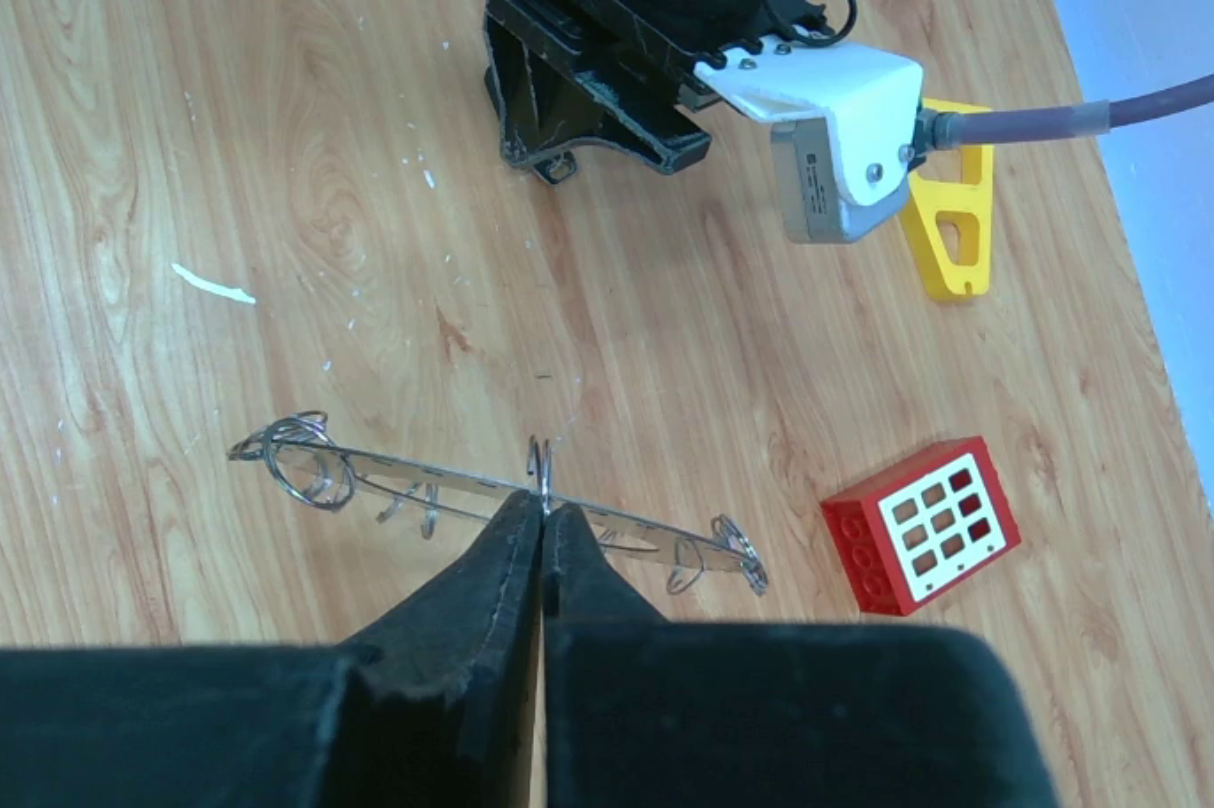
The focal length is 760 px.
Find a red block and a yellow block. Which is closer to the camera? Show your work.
Red block: pixel (918, 521), depth ≈ 38.9 cm
Yellow block: pixel (945, 202), depth ≈ 45.5 cm
Comparison: 38.9 < 45.5
Closer to the camera: red block
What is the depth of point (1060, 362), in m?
0.497
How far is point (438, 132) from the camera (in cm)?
35.6
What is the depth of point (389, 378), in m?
0.331
